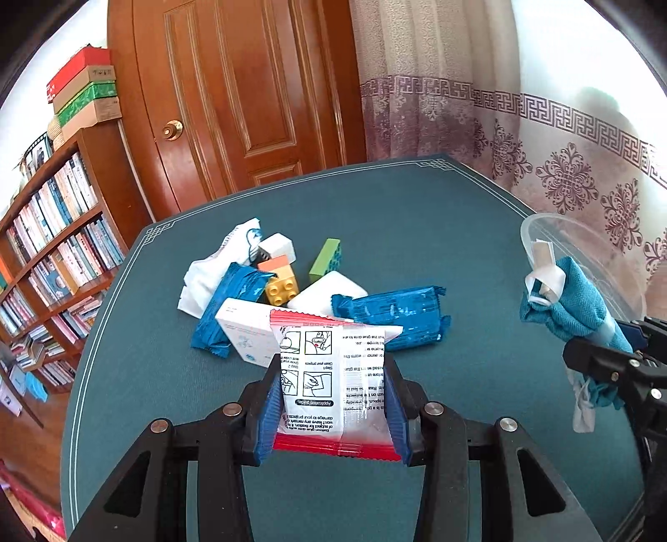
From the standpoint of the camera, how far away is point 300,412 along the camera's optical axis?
97 mm

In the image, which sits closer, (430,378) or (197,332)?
(430,378)

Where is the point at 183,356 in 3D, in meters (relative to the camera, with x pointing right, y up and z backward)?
(-0.158, -0.066, -0.229)

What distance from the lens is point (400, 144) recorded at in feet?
1.698

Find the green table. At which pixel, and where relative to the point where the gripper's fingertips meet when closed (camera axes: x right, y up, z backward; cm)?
(417, 233), offset (10.9, 11.5, -19.4)

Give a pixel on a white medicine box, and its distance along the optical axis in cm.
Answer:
(246,329), 17.2 cm

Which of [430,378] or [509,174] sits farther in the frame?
[509,174]

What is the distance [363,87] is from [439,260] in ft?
2.256

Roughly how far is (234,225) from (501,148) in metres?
0.575

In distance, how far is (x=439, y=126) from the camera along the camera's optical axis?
48.2cm

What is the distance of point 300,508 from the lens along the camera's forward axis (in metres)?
0.129

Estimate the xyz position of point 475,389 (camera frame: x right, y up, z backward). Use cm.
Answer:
(11.2, -7.7, -17.3)

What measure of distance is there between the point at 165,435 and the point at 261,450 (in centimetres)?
3.3

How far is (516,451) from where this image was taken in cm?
5.1

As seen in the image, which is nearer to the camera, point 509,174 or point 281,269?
point 281,269

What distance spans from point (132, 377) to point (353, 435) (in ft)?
0.872

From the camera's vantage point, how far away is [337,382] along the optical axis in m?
0.101

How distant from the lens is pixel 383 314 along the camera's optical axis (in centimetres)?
19.8

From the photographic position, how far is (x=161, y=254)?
1.242ft
